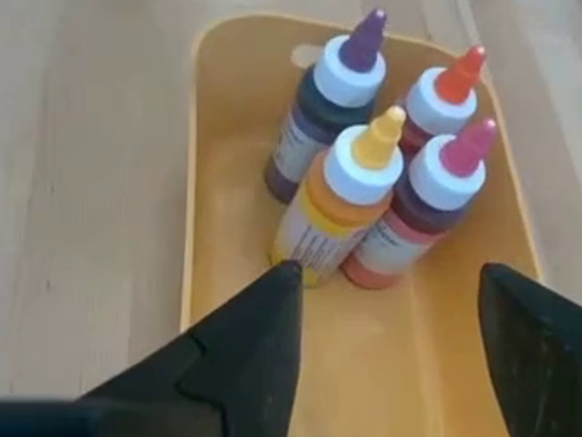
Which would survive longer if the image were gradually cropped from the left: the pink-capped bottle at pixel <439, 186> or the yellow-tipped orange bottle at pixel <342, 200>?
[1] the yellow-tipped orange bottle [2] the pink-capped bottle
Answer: 2
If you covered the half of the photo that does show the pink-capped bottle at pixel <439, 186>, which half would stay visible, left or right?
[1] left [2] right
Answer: 1
